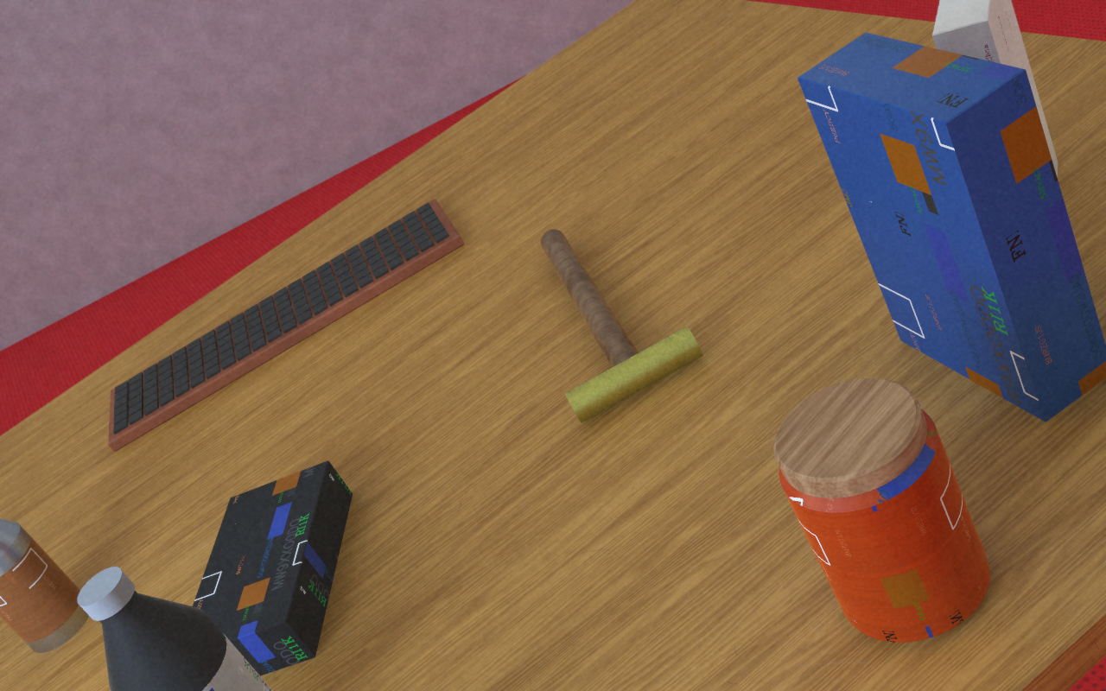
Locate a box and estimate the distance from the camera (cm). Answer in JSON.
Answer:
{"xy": [961, 216], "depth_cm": 73.3}

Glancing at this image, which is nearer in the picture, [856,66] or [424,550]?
[856,66]

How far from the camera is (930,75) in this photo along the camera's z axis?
0.736m

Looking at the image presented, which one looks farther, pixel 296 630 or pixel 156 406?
pixel 156 406

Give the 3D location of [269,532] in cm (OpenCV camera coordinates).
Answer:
(-22.5, 14.9, 102.2)

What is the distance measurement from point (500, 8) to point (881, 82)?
3751 millimetres

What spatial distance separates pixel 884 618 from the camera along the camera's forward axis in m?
0.697

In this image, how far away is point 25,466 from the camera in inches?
56.98

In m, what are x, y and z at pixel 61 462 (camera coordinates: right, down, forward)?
(-0.539, 0.128, 1.412)

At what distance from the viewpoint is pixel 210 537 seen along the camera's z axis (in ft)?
3.743

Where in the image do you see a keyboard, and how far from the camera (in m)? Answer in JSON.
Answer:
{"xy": [279, 322], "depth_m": 1.410}

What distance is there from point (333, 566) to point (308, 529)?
37mm

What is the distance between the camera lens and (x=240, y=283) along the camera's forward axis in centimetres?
159.4

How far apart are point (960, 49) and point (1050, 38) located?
1.187 feet

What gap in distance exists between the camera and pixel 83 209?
4.475 m

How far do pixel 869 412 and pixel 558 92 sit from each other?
40.26 inches

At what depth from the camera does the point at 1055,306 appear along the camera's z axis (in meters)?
0.764

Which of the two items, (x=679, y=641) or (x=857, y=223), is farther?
(x=857, y=223)

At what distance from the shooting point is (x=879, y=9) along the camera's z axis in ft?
11.780
